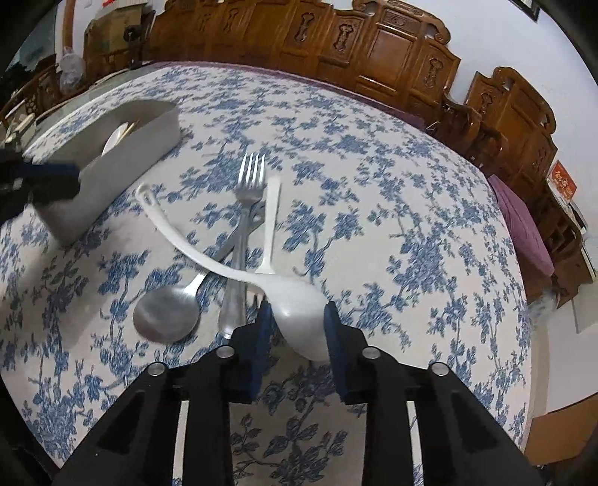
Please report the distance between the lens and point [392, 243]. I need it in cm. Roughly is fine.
The depth is 22 cm.
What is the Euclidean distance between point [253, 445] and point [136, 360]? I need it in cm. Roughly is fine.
Roughly 9 cm in a straight line.
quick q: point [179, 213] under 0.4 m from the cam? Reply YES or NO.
YES
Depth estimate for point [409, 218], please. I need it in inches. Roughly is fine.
Roughly 10 in.
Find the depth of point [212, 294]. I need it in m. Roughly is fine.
Looks like 0.16 m.
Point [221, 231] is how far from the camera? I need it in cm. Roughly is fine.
Depth: 19 cm.
